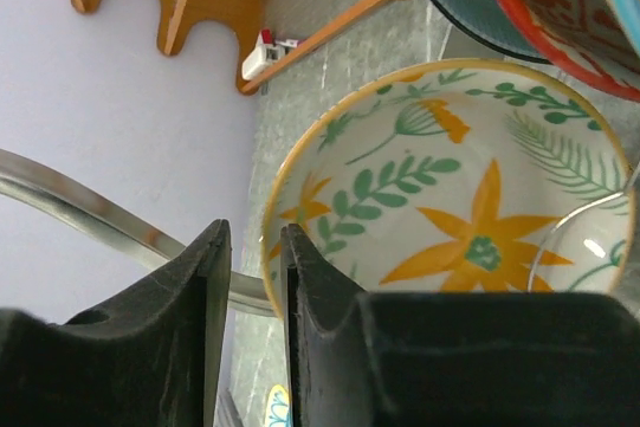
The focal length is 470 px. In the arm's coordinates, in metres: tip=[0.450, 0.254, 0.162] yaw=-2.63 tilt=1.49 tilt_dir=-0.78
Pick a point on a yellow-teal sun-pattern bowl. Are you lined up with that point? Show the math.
Yellow-teal sun-pattern bowl: at (432, 182)
Spot straight below the gripper: (530, 248)
Gap right in the picture ≈ -0.004 m
Gap up in the picture ≈ 0.025 m
Picture right, in the arm's axes = (cos(yaw), sin(yaw)) = (cos(-2.63), sin(-2.63)) = (-0.872, -0.490)
Picture up, in the arm's axes = (-sin(yaw), cos(yaw)) = (0.490, -0.872)
Move = gap right × picture right + gap up × picture up = -0.004 × (-0.872, -0.490) + 0.025 × (0.490, -0.872) = (0.016, -0.020) m
New position = tip + move = (0.450, 0.254) + (0.016, -0.020) = (0.466, 0.234) m
Length of the move = √(0.016² + (-0.020)²) = 0.026 m
Lined up (within 0.02 m)? 0.026 ≥ 0.02, so no
